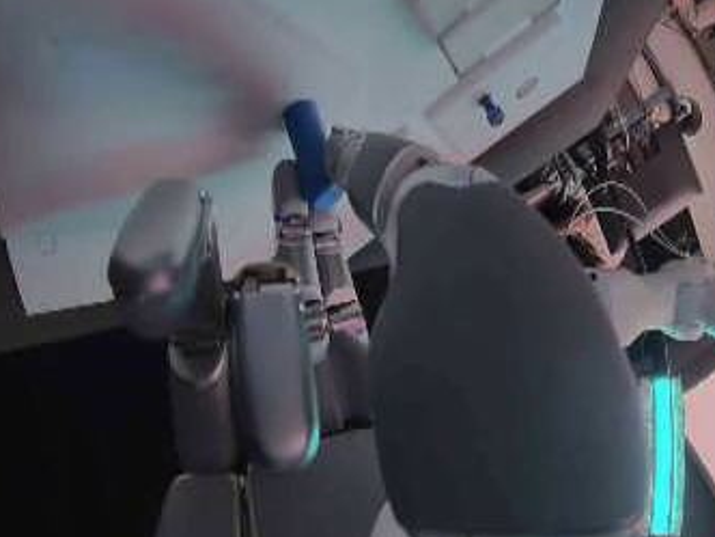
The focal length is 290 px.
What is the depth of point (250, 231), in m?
0.21
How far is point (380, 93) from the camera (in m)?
0.16
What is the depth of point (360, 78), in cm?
13.9
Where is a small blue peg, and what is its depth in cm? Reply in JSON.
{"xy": [306, 152], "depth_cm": 11.2}
